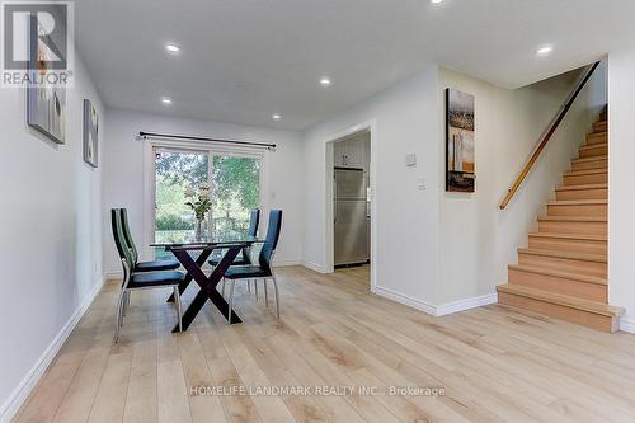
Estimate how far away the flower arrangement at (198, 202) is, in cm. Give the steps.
Edge pixels: (201, 183), (201, 221)
Actual span ≈ 38.1 cm
Span in pixels = 221 - 183 = 38 px
Focal length ≈ 320 px
Depth = focal length × actual span / span in pixels = 320 × 38.1 / 38 = 320.8 cm
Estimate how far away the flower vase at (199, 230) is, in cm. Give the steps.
Edge pixels: (200, 218), (199, 241)
Actual span ≈ 22.9 cm
Span in pixels = √((200 - 199)² + (241 - 218)²) = 23 px
Depth = focal length × actual span / span in pixels = 320 × 22.9 / 23 = 318.6 cm
